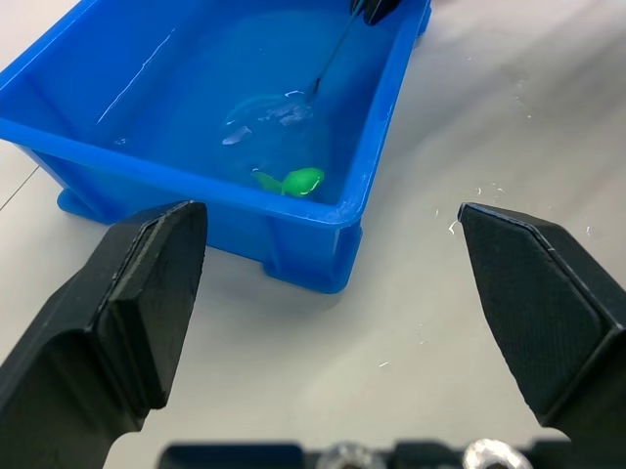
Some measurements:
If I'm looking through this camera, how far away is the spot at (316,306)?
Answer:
~209 millimeters
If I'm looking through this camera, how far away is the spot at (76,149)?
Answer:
~170 millimeters
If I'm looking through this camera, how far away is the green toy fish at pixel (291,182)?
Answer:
~231 millimeters
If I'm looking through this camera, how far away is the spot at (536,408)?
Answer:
~69 millimeters
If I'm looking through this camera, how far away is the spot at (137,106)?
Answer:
~268 millimeters
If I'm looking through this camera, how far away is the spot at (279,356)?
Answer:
~195 millimeters
